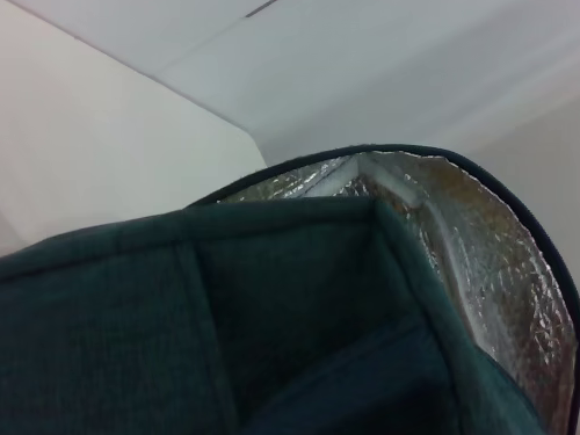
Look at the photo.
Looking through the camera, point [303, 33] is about 0.650 metres away.
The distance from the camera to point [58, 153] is 0.409 metres.
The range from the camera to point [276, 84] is 0.733 metres.
